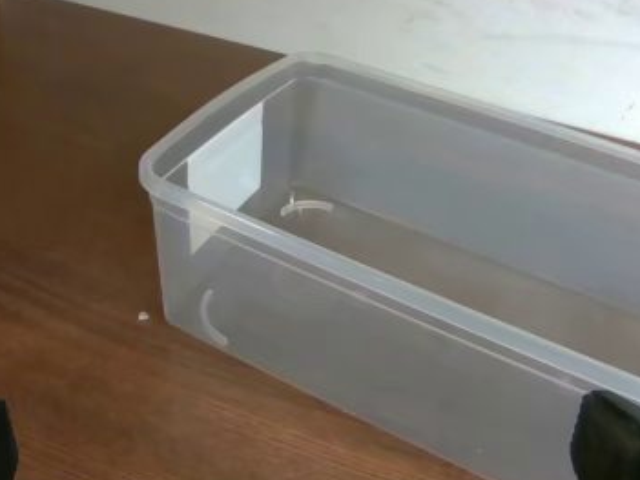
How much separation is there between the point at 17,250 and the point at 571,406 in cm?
30.8

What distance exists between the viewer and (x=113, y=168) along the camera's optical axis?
0.429 metres

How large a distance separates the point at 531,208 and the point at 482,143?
0.052m

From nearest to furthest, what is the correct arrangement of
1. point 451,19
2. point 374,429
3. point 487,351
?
point 487,351
point 374,429
point 451,19

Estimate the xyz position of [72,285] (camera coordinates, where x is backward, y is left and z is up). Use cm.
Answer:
(-33.5, 14.2, -2.6)

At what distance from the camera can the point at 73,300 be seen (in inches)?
12.85

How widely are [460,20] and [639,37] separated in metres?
0.161

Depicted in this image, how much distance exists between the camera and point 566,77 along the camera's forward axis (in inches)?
22.76

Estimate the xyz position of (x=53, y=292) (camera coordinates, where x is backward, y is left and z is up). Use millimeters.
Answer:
(-329, 150, -30)

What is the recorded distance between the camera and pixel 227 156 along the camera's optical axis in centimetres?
33.5

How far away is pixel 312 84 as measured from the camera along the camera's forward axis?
397 millimetres

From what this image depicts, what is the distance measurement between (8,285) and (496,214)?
299 millimetres

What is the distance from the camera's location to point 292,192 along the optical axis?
435 mm

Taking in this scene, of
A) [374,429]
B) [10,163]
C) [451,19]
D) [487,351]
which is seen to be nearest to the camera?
[487,351]

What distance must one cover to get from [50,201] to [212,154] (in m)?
0.145

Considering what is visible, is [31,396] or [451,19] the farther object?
[451,19]

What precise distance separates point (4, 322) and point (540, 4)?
51.5 centimetres

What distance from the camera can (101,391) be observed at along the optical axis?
0.285m

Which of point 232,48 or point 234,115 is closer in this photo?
point 234,115

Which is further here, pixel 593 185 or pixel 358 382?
pixel 593 185

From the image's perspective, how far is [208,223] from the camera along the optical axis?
10.26 inches

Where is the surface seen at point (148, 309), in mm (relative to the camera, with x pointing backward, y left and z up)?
(-329, 96, -39)

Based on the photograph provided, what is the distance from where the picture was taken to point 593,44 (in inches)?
21.85
